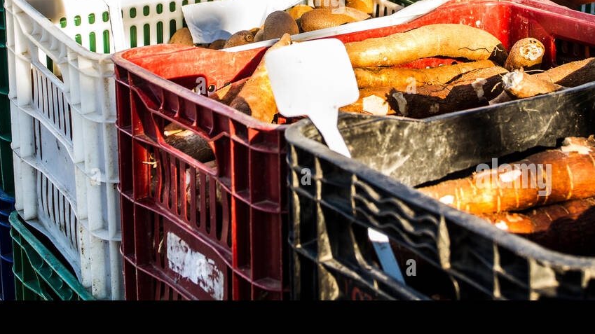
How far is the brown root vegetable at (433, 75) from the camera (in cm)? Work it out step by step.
Opposite edges: (355, 75), (496, 66)
True size ≈ 27.9 cm
Apparent size = √((496 - 355)² + (75 - 66)²) = 141 px
Focal length ≈ 990 px
Depth = focal length × true size / apparent size = 990 × 27.9 / 141 = 195.9 cm
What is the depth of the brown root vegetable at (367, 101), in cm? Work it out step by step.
Opposite edges: (340, 110), (393, 110)
True size ≈ 9.7 cm
Apparent size = 393 - 340 = 53 px
Depth = focal length × true size / apparent size = 990 × 9.7 / 53 = 181.2 cm
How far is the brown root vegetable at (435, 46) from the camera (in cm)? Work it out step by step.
Opposite edges: (344, 45), (501, 42)
True size ≈ 31.2 cm
Apparent size = √((501 - 344)² + (45 - 42)²) = 157 px
Depth = focal length × true size / apparent size = 990 × 31.2 / 157 = 196.7 cm
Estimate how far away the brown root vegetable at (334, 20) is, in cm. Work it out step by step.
Opposite edges: (300, 27), (368, 14)
True size ≈ 16.4 cm
Apparent size = √((368 - 300)² + (27 - 14)²) = 69 px
Depth = focal length × true size / apparent size = 990 × 16.4 / 69 = 235.3 cm
